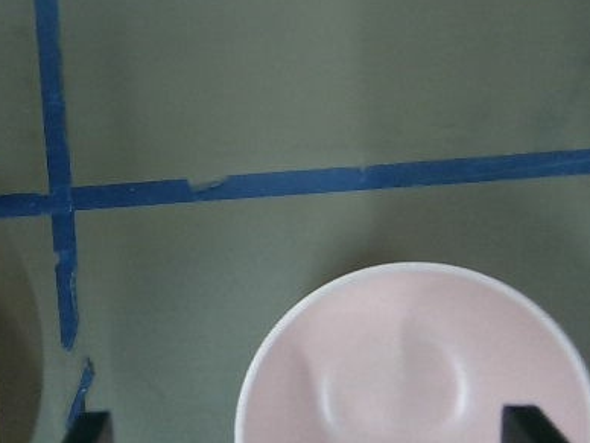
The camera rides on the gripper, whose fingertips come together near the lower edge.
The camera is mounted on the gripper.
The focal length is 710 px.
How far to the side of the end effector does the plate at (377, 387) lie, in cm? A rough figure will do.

4 cm to the right.

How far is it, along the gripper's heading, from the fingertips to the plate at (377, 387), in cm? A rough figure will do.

About 12 cm.

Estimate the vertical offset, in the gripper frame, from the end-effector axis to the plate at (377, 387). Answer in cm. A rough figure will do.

4 cm down.

